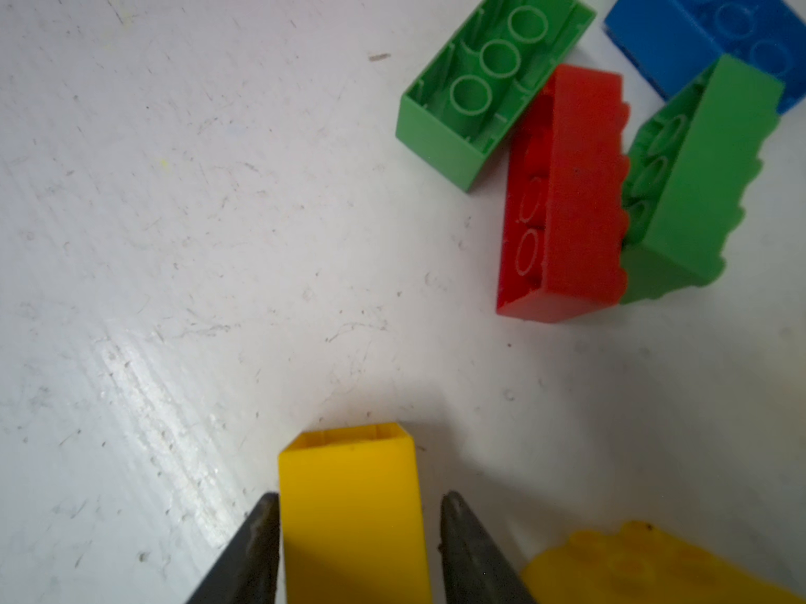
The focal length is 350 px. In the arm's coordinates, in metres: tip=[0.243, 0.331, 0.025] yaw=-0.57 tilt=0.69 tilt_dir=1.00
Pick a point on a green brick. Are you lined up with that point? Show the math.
Green brick: pixel (693, 153)
Going straight down, the gripper lands at: (363, 511)
Error right in the picture: about 0.090 m
Error up in the picture: about 0.088 m
Picture right, in the arm's axes = (cos(yaw), sin(yaw)) = (cos(-0.57), sin(-0.57)) = (0.842, -0.540)
Picture up, in the arm's axes = (-sin(yaw), cos(yaw)) = (0.540, 0.842)
Move = error right * picture right + error up * picture up = 0.090 * (0.842, -0.540) + 0.088 * (0.540, 0.842) = (0.123, 0.025) m
Goal = tip + move = (0.243, 0.331) + (0.123, 0.025) = (0.366, 0.356) m
Length of the move = sqrt(0.123^2 + 0.025^2) = 0.126 m
Lined up (within 0.02 m)? 0.126 >= 0.02, so no
